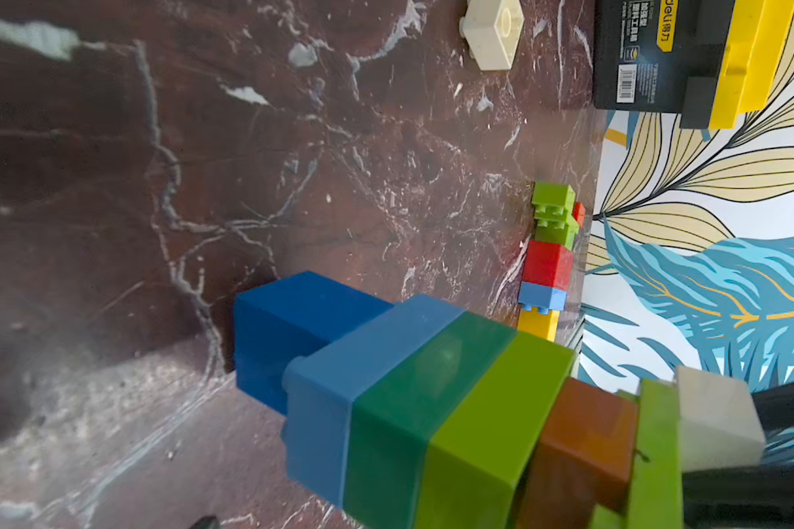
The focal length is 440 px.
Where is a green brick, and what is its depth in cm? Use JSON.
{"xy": [402, 410], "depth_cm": 9.4}
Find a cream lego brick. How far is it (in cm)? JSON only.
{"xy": [494, 16], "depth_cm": 22.7}
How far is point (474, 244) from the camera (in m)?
0.308
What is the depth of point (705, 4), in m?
0.428
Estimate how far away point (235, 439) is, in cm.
15.5
